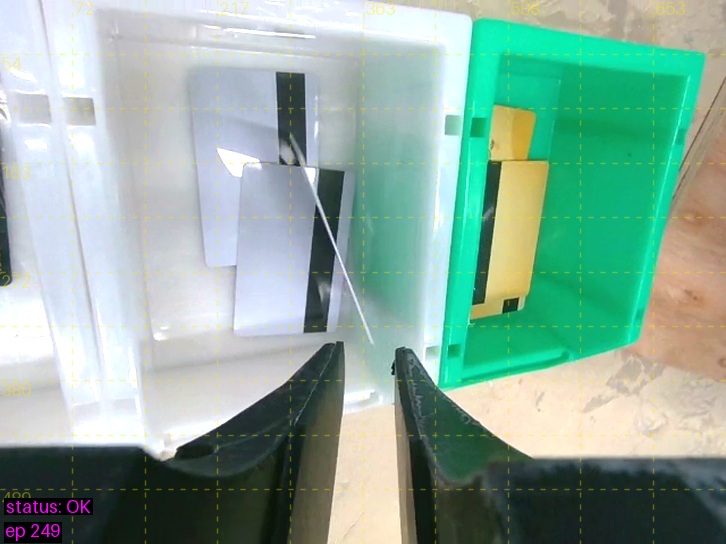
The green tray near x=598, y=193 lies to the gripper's right.
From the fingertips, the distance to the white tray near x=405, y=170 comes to 8 centimetres.
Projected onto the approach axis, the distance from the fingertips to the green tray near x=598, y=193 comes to 12 centimetres.
